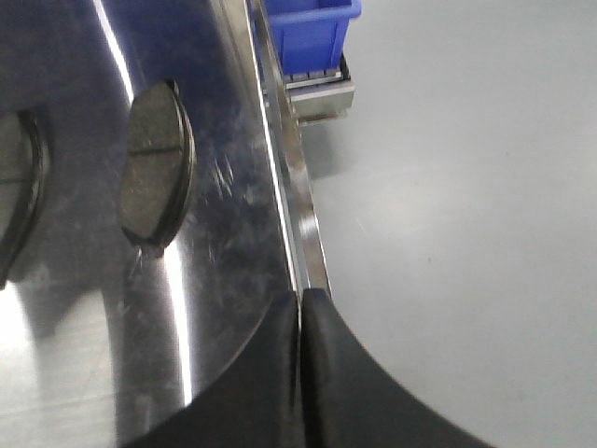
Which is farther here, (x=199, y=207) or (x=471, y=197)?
(x=471, y=197)

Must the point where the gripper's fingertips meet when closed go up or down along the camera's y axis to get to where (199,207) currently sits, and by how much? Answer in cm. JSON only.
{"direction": "up", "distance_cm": 3.1}

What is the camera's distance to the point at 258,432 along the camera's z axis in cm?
6.1

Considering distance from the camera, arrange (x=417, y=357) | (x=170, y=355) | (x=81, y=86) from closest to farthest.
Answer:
(x=170, y=355), (x=81, y=86), (x=417, y=357)

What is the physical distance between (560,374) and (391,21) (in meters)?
1.13

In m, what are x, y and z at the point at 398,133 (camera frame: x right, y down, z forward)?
(0.281, -0.213, 1.304)

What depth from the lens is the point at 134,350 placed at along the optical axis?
237mm

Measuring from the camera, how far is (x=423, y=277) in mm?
1068

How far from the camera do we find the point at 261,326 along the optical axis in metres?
0.10

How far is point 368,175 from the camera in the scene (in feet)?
4.12

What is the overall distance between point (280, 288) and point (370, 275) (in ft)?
2.83

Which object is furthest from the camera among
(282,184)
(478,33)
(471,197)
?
(478,33)

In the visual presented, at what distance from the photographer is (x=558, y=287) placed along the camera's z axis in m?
0.95

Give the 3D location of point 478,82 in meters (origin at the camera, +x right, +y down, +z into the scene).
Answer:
(0.531, -0.375, 1.385)

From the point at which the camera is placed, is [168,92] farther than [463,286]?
No

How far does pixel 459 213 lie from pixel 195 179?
1.04m

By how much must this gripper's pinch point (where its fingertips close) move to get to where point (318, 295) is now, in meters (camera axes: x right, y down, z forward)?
(0.005, -0.009, -0.006)

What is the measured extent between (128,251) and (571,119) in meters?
1.41

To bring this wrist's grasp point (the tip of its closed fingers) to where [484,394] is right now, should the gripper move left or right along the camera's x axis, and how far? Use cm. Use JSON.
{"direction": "right", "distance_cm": 35.9}

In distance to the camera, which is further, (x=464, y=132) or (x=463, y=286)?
(x=464, y=132)

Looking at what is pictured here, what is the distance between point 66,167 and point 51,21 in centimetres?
12.3

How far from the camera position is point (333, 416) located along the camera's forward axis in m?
0.07

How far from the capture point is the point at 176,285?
0.24 m

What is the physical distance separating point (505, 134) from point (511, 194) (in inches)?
8.44

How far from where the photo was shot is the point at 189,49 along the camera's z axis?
0.30m

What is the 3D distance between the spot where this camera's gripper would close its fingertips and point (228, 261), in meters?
0.13

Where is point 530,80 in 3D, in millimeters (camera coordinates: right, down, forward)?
(688, -382, 1391)
